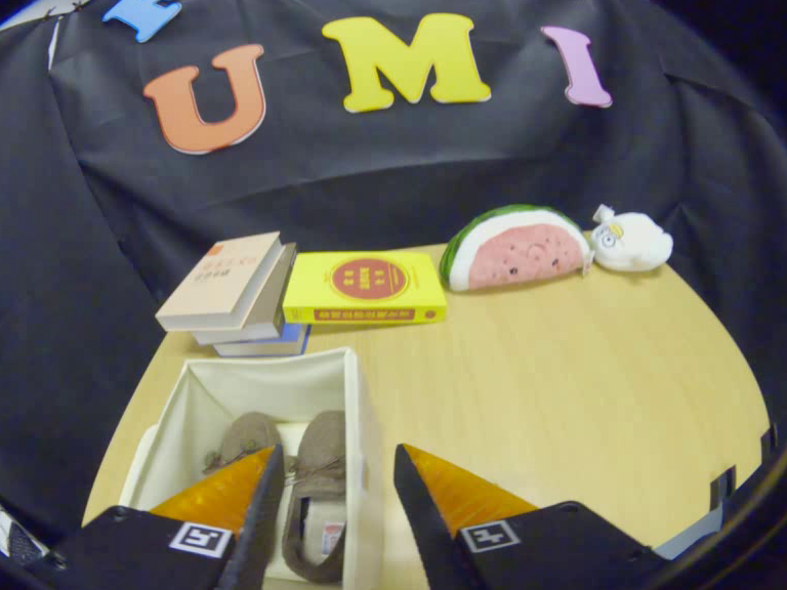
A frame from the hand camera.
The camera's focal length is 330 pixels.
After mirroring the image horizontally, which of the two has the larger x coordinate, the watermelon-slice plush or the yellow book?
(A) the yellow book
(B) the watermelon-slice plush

(A) the yellow book

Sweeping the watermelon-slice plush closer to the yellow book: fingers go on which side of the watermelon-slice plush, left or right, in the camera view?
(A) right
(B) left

(A) right

